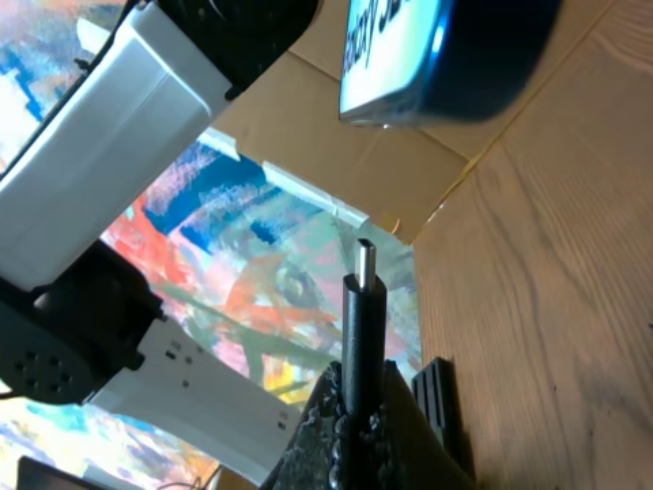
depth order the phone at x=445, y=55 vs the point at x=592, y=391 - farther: The point at x=592, y=391.
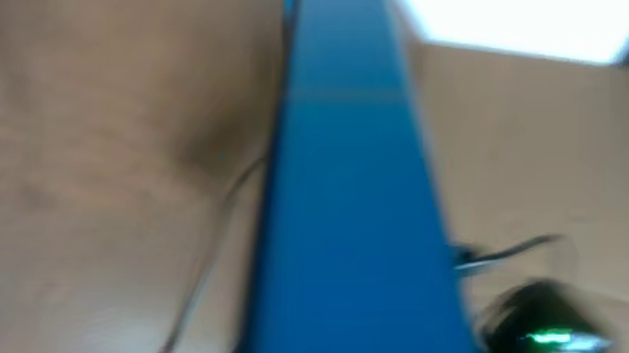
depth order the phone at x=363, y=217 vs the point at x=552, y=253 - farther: The point at x=552, y=253.
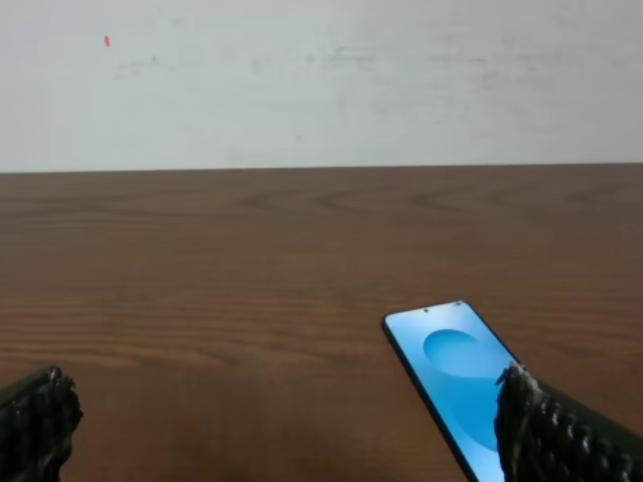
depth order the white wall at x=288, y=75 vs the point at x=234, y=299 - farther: The white wall at x=288, y=75.
